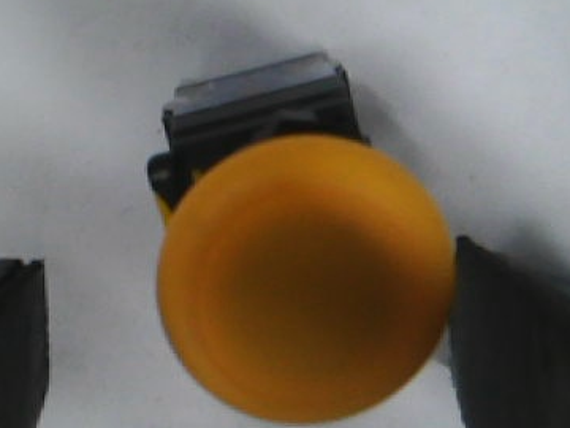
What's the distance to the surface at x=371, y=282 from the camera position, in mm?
100
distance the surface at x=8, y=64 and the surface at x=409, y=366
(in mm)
104
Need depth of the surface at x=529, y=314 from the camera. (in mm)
106
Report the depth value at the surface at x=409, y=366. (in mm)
106
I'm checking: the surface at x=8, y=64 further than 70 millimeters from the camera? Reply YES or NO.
YES
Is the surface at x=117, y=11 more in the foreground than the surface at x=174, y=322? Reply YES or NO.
NO
